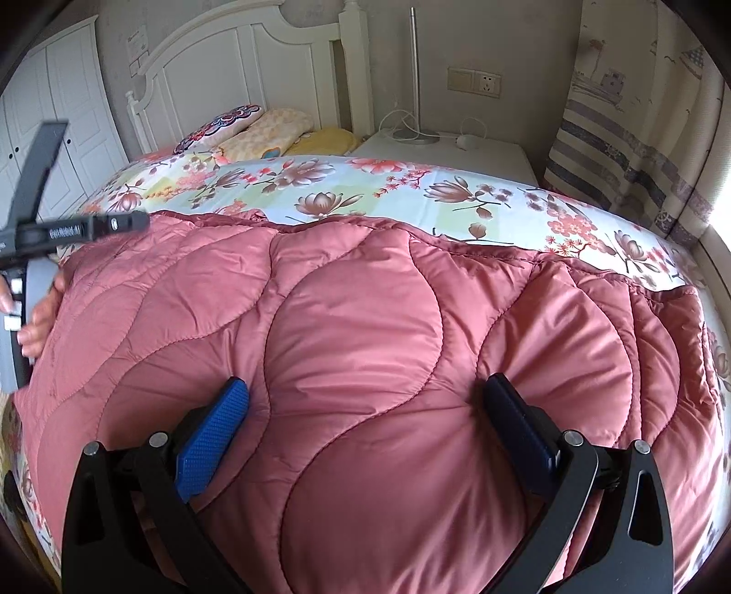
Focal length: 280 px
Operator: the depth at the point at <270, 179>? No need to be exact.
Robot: 32 centimeters
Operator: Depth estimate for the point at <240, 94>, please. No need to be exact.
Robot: 86 centimeters
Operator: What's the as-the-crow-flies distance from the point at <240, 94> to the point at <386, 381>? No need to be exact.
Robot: 130 centimeters
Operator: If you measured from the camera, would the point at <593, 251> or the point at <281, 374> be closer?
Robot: The point at <281, 374>
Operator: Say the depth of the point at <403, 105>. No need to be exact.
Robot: 80 centimeters
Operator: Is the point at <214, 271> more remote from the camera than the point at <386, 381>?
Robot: Yes
